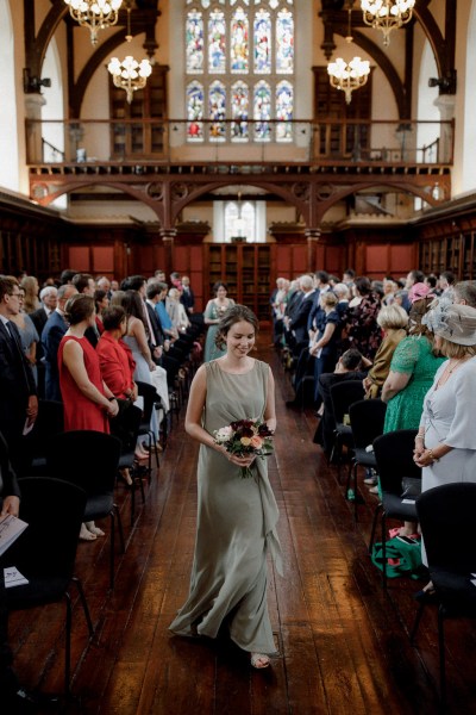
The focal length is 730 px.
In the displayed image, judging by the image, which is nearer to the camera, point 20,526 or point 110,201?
point 20,526

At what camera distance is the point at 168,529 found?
5488 millimetres

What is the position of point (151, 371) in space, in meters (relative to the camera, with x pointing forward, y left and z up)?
(7.35, 0.86, -0.14)

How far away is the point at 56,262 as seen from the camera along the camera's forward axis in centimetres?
1912

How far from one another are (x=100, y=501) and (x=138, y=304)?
2774 mm

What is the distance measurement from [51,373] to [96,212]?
1663 cm

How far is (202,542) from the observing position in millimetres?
3752

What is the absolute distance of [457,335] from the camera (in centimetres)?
384

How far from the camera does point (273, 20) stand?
21.8 meters

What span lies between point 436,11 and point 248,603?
60.1ft

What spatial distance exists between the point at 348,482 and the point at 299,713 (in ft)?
9.78

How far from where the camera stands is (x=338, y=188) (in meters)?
18.3

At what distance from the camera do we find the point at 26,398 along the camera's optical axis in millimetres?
5129

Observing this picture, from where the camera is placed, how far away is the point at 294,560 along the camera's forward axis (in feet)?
16.2

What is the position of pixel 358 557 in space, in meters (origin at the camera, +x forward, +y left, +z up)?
(4.97, -0.82, -1.35)

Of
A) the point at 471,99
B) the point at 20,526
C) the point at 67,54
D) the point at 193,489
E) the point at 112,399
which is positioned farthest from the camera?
the point at 67,54

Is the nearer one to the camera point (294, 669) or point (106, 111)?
point (294, 669)

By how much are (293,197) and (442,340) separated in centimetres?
1495

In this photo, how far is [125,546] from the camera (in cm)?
515

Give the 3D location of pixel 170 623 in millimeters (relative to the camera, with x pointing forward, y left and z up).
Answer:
(4020, 369, -1458)

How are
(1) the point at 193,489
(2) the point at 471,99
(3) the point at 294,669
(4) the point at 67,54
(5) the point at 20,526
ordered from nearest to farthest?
(5) the point at 20,526
(3) the point at 294,669
(1) the point at 193,489
(2) the point at 471,99
(4) the point at 67,54

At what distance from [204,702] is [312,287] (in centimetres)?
762

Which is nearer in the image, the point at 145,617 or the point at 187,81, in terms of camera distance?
the point at 145,617
